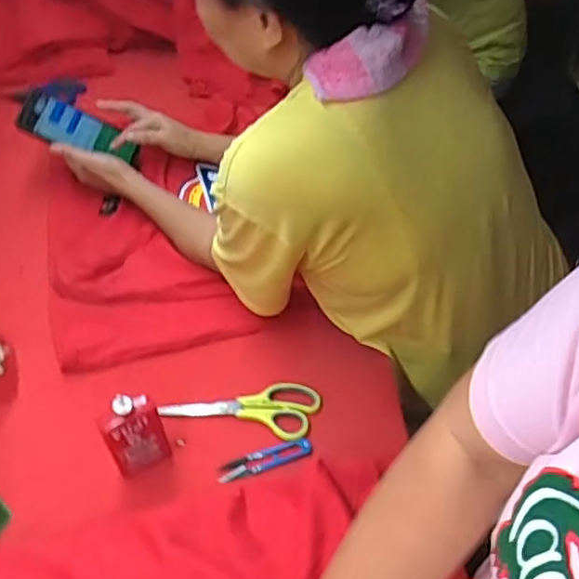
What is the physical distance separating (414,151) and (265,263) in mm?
195

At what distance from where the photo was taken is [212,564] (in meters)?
0.550

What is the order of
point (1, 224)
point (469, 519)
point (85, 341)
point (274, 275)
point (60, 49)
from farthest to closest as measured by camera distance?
point (60, 49) → point (1, 224) → point (85, 341) → point (274, 275) → point (469, 519)

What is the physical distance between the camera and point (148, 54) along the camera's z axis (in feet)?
4.212

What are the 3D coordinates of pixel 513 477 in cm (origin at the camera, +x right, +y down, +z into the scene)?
(14.8, 12.4, 38.8)

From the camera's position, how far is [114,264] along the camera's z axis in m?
0.879

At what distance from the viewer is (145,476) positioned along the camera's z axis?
0.667 m

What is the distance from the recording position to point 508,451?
357mm

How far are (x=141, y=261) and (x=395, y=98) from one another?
44.0 centimetres

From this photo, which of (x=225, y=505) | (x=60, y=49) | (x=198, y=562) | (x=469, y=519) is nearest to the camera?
(x=469, y=519)

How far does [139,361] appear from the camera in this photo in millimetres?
791

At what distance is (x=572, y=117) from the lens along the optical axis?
1.541 m

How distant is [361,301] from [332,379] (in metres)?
0.102

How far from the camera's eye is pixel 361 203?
607mm

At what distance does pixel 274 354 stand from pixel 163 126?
0.428 m

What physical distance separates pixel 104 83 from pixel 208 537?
95.7cm

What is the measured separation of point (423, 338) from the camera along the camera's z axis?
2.476ft

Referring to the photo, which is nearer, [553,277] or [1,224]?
[553,277]

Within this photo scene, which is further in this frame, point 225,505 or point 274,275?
point 274,275

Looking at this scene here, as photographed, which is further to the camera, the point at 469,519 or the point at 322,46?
the point at 322,46

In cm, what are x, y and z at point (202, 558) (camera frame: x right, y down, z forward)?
(-7.9, 24.4, 55.5)

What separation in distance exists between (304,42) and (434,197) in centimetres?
19.1

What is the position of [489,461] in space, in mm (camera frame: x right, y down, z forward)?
(132, 114, 391)
